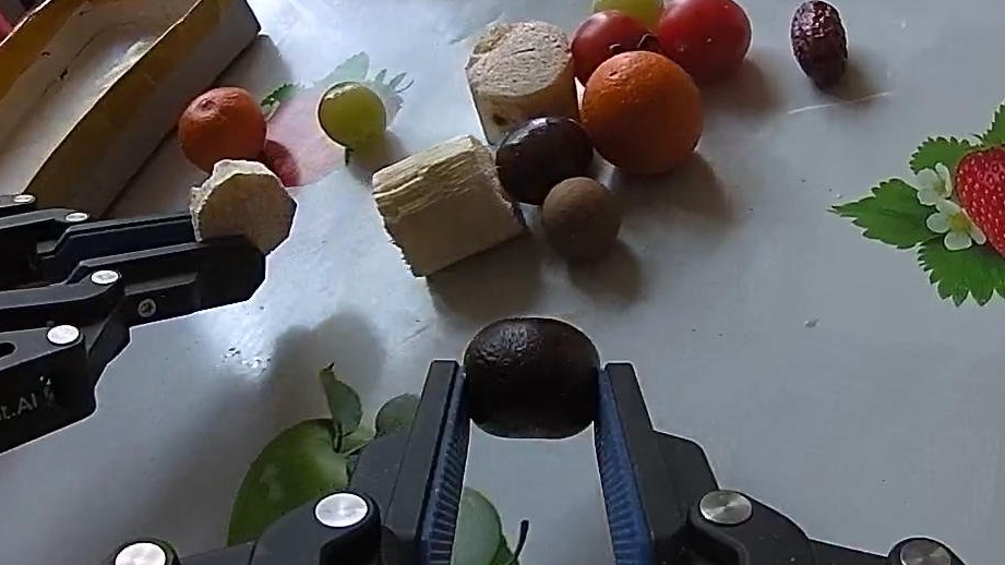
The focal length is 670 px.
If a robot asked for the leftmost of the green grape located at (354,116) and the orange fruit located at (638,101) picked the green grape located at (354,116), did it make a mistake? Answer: No
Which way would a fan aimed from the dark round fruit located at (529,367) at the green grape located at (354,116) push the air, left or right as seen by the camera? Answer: Left
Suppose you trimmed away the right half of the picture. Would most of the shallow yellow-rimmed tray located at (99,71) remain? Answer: Yes
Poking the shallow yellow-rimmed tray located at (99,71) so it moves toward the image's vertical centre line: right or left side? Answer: Left
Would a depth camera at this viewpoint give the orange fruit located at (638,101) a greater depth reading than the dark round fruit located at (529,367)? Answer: Yes
